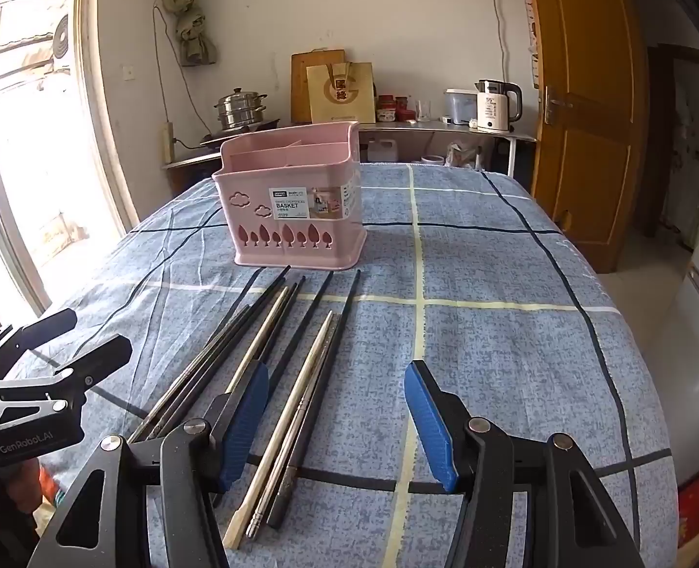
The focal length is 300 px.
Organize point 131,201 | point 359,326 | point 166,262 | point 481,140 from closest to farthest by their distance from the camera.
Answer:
point 359,326, point 166,262, point 131,201, point 481,140

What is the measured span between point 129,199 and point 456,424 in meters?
1.608

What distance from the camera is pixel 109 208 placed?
1.120m

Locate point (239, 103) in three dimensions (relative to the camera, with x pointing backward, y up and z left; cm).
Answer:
(-123.8, 91.4, 54.2)

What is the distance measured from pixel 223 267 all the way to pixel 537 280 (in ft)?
1.121

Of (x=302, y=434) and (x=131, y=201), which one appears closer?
(x=302, y=434)

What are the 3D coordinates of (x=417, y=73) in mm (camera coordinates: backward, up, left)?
(-1293, 1129, -380)

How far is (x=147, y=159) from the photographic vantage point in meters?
1.178

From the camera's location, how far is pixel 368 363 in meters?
0.205

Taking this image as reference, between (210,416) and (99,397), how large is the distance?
20.7cm

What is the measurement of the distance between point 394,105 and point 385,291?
4.814 ft

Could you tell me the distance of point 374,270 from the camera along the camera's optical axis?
0.295m

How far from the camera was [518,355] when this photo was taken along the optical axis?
0.196m

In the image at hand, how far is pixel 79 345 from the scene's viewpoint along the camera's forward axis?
0.740ft

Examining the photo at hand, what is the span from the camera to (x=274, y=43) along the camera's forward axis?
1270 millimetres

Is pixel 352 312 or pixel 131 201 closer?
pixel 352 312

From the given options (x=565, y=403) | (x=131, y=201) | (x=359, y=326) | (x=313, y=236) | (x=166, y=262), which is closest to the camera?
(x=565, y=403)

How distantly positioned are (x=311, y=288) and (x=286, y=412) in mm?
133

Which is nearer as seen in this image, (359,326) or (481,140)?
(359,326)

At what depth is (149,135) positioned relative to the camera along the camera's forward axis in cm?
114.0

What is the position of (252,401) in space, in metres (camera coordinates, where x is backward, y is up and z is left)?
(-0.092, -0.039, 0.032)

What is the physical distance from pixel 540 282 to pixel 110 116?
1.632 meters

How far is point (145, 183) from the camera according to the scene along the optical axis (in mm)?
1200
